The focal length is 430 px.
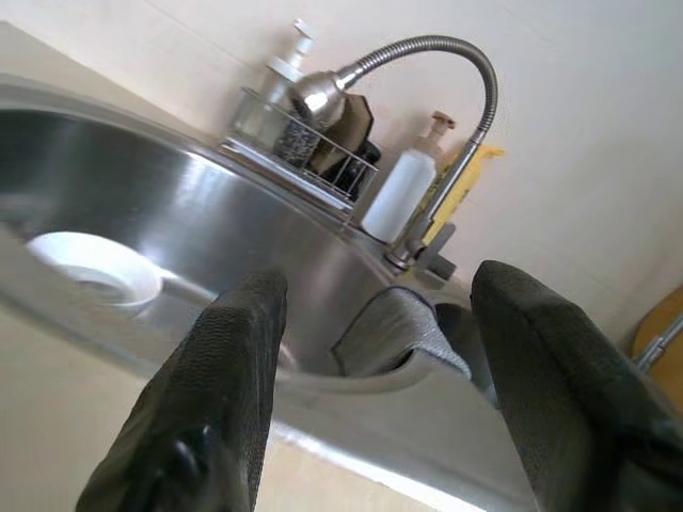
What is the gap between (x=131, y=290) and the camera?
0.442m

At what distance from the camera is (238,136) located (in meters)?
0.560

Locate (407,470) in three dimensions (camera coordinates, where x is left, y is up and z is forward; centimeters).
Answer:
(-2.8, -9.1, 17.9)

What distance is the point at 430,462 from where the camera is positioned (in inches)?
7.71

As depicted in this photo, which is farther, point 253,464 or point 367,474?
point 367,474

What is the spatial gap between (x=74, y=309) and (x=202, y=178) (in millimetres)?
376

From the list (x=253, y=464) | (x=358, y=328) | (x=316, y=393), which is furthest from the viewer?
(x=358, y=328)

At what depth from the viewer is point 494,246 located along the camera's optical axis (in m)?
0.678

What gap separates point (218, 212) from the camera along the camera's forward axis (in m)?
0.522

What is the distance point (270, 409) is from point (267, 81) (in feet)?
1.755

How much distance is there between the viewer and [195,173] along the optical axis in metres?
0.507

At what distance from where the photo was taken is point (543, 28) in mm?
589

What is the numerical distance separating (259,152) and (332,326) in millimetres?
241

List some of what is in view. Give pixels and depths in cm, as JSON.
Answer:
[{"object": "gray cloth", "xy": [399, 330], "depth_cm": 38.1}]

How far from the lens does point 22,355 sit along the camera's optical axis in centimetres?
12.5

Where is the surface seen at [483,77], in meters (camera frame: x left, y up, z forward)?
(-0.159, 0.190, 0.478)

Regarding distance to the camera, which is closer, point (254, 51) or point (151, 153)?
point (151, 153)

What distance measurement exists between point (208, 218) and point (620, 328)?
2.377 ft
